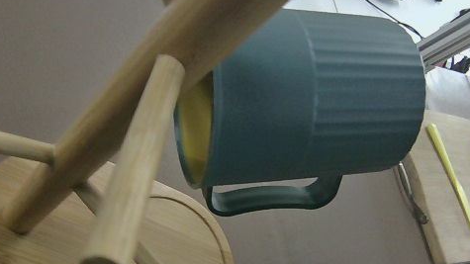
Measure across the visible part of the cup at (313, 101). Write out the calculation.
True size ≈ 12.2 cm
Edge pixels: (184, 175), (414, 44)
Size in the image = sqrt((414 - 184)^2 + (175 - 44)^2) = 265 px
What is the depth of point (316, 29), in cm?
18.9
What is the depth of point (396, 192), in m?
0.62
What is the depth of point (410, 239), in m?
0.59
